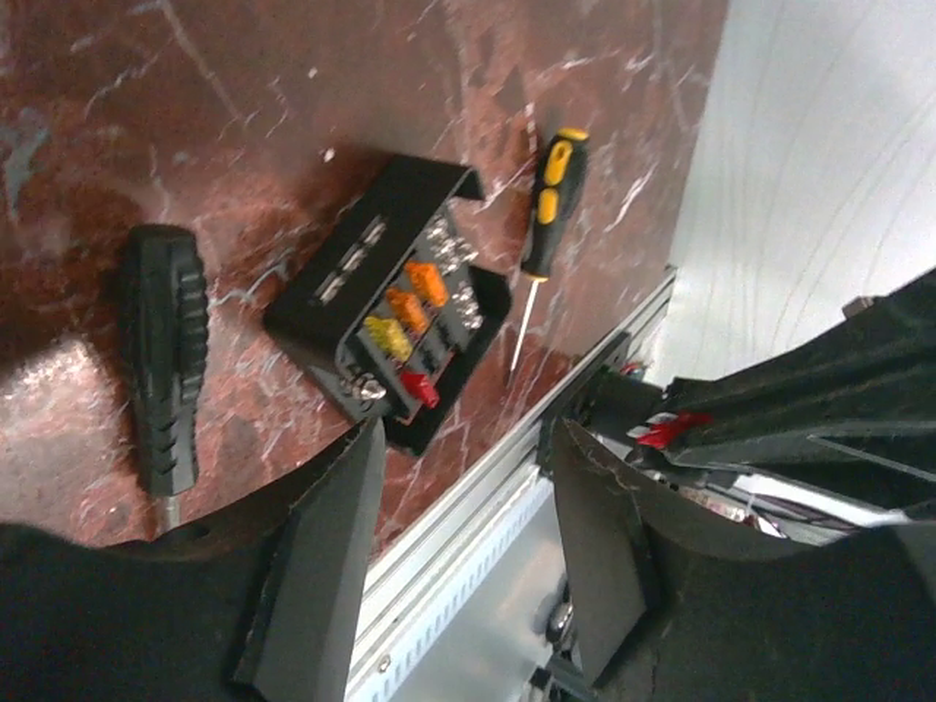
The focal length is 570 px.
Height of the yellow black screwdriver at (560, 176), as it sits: 2.3 cm
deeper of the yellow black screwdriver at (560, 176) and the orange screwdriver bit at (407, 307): the yellow black screwdriver
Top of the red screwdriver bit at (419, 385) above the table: 3.2 cm
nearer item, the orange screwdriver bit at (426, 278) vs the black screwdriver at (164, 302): the black screwdriver
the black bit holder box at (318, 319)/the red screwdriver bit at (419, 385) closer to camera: the black bit holder box
